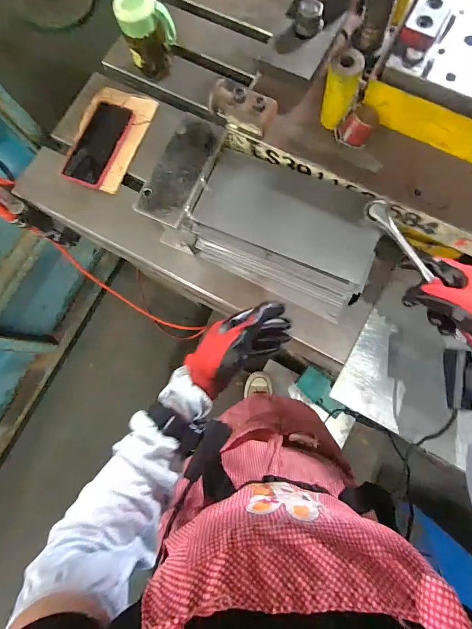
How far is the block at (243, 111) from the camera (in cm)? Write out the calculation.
Edge pixels: (210, 92), (272, 121)
True size: about 9.4 cm
Size in the image = sqrt((272 - 210)^2 + (121 - 92)^2) = 68 px
Focal length: about 360 px
Depth = focal length * true size / size in the image = 360 * 9.4 / 68 = 49.8 cm
